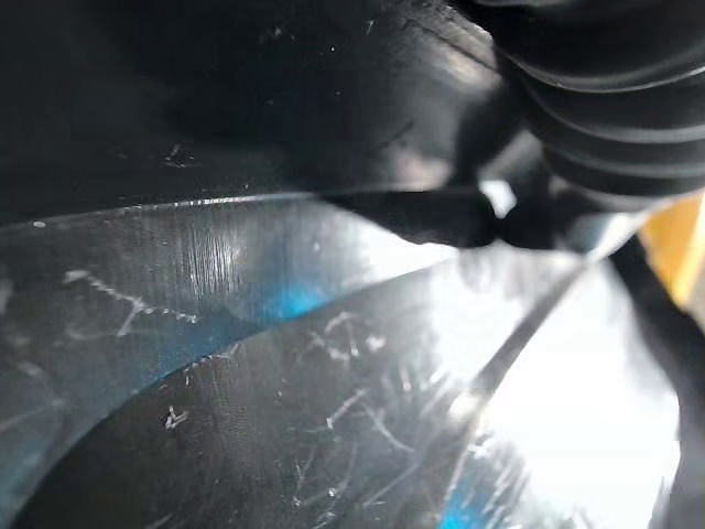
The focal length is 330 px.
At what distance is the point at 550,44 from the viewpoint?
62 mm

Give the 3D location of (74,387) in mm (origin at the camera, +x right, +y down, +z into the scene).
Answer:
(-61, 25, 71)

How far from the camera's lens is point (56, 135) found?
0.066m

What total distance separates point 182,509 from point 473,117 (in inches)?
4.92

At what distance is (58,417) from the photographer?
0.225 ft

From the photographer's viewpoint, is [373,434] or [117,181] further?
[373,434]

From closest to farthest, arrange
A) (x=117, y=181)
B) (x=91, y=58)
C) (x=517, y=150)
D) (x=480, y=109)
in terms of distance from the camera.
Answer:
(x=91, y=58)
(x=117, y=181)
(x=480, y=109)
(x=517, y=150)

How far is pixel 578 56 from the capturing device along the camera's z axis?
60 millimetres

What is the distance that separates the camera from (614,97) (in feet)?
0.213

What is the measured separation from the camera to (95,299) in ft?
0.243

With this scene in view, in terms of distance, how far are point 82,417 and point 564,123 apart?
124 mm

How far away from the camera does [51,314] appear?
70 mm

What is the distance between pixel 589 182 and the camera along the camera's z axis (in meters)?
0.088

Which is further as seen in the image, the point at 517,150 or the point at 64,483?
the point at 517,150

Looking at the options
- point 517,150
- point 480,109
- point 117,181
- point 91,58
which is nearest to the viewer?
point 91,58

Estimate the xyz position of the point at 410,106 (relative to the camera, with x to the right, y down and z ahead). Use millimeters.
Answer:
(13, -45, 91)

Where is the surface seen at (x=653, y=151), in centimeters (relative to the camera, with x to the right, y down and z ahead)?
(6.1, -2.5, 6.9)

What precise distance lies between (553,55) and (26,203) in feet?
0.347

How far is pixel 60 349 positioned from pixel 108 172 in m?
0.040

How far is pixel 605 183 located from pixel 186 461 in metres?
0.122

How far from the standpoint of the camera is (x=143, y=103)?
82 mm

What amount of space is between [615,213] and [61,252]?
0.135m

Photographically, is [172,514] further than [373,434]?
No
